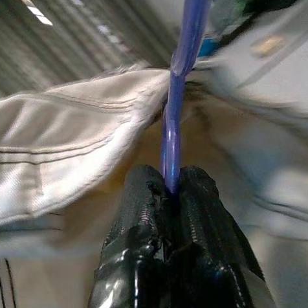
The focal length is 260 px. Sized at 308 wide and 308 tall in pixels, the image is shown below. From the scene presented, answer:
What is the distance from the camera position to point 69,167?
118 millimetres

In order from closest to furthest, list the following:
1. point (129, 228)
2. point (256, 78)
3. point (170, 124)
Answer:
point (129, 228), point (170, 124), point (256, 78)

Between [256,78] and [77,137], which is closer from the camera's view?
[77,137]

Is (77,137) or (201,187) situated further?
(77,137)

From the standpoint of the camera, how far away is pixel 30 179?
0.114 meters

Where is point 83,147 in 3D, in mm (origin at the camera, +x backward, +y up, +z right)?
(-126, 3, -34)

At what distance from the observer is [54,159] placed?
0.124 m

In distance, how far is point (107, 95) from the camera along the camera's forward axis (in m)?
0.157

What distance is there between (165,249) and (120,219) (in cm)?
1.4

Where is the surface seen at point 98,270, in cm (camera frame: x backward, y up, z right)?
(-6.2, -2.8, -1.3)

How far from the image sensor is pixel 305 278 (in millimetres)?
189

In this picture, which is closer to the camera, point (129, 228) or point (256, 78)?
point (129, 228)

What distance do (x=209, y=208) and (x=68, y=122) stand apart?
0.099 m

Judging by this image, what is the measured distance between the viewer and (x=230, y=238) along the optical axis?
64mm

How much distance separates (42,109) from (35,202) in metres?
0.059

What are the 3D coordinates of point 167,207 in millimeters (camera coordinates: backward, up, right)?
(-72, -15, 4)

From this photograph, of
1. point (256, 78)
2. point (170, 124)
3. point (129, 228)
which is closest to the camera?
point (129, 228)

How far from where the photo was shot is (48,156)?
0.125 meters

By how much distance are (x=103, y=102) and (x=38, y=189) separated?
66 millimetres

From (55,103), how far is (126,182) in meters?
0.089

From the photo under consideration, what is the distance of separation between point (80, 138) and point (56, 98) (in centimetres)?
3.3

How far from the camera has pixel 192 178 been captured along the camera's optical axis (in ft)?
0.271

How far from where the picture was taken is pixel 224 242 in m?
0.063
